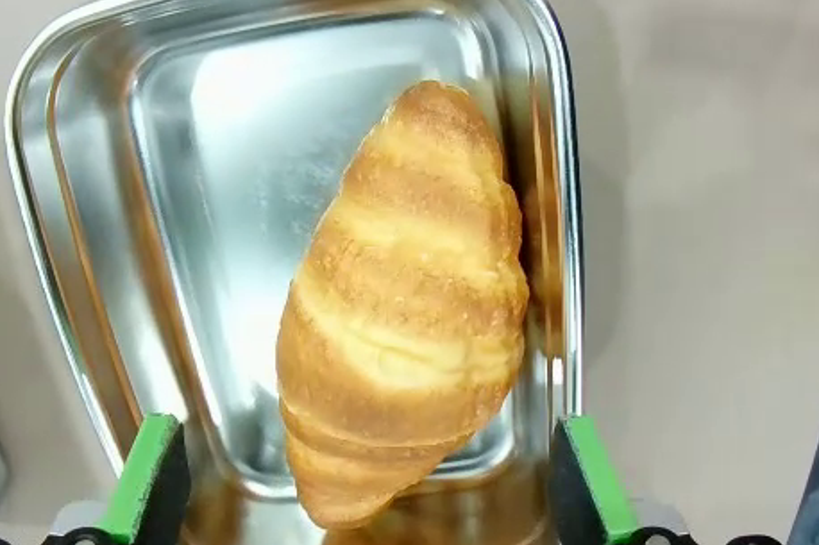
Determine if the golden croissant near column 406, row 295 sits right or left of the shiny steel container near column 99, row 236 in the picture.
Right
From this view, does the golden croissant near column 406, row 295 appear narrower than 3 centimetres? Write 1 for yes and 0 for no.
0
